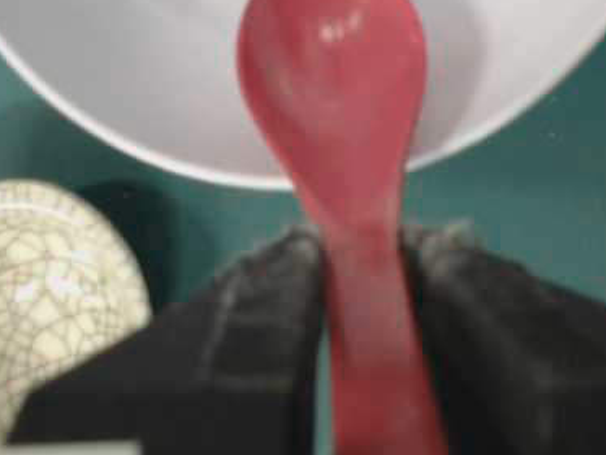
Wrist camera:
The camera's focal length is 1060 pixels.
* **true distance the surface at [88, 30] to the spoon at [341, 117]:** 3.0 in.
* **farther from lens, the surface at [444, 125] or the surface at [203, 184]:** The surface at [203, 184].
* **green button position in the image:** No green button in this image.
